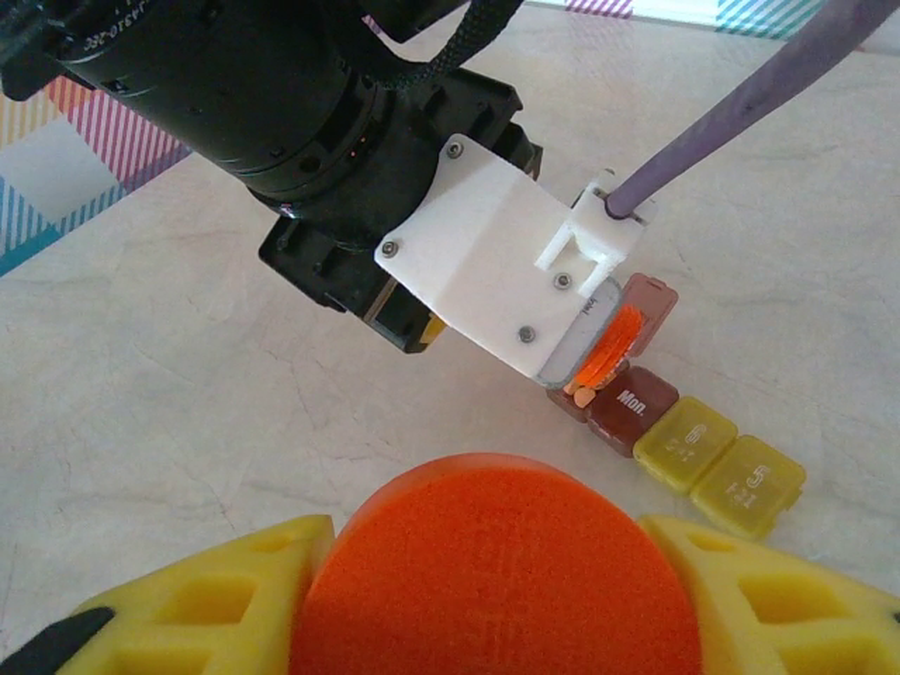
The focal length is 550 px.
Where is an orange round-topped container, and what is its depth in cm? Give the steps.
Pixel: (492, 542)
Edges: (324, 564), (668, 564)
Span in pixels = 668 - 324 = 344 px
Physical span ≈ 4.1 cm
Distance from the camera = focal length · physical span / span in pixels = 550 · 4.1 / 344 = 6.6 cm
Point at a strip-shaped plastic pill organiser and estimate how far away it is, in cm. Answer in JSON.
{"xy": [678, 439], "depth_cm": 24.3}
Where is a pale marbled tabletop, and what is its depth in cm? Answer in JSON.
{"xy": [169, 366], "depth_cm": 39.8}
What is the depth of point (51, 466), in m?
0.37
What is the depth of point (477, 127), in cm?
19.3
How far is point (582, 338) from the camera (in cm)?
17.5
